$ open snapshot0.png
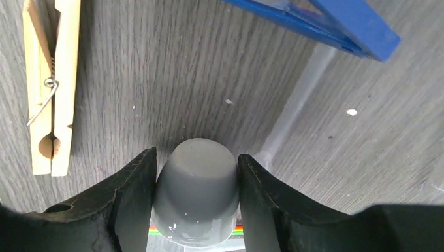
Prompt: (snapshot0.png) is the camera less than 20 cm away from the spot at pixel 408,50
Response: yes

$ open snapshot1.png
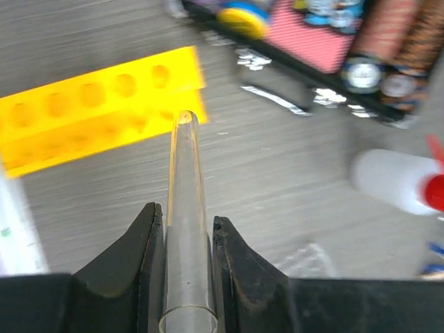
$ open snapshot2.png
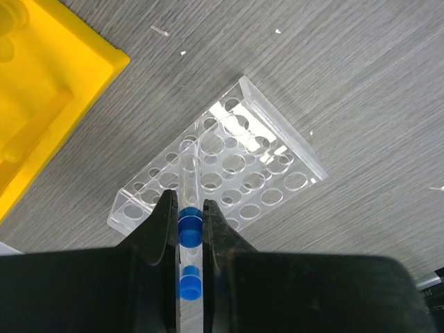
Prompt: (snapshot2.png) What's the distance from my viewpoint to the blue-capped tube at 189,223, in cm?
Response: 12.7 cm

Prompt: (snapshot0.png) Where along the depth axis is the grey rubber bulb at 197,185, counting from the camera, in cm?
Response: 12.0 cm

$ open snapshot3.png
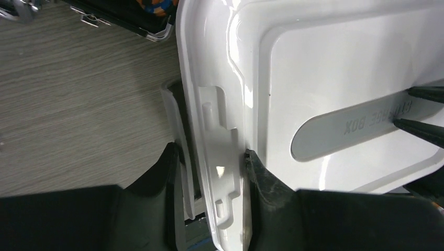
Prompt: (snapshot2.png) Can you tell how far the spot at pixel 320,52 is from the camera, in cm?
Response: 18.2 cm

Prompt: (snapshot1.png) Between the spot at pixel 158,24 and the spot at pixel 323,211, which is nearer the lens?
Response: the spot at pixel 158,24

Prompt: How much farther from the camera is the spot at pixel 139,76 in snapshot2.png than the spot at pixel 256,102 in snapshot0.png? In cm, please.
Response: 4.9 cm

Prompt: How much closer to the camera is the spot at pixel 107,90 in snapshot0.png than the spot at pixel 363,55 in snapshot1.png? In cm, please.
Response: 29.7 cm

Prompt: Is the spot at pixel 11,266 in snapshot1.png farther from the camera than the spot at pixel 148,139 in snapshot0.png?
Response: yes

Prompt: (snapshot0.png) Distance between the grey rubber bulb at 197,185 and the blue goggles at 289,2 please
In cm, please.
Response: 7.9 cm

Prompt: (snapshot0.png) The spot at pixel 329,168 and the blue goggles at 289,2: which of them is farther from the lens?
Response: the spot at pixel 329,168

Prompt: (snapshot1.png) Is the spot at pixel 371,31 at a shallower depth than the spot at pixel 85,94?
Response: no

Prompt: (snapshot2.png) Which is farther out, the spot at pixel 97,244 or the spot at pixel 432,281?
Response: the spot at pixel 432,281

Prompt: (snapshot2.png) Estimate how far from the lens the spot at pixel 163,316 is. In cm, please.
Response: 6.6 cm

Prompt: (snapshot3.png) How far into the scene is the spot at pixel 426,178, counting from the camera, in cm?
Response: 39.7 cm

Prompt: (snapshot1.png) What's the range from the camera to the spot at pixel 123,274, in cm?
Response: 8.0 cm

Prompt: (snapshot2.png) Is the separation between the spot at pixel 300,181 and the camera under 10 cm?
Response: no

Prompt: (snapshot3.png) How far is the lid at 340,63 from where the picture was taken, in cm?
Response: 13.2 cm

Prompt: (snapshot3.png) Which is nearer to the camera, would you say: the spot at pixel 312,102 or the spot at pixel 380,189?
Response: the spot at pixel 312,102

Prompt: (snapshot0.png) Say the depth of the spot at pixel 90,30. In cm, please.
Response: 10.3 cm

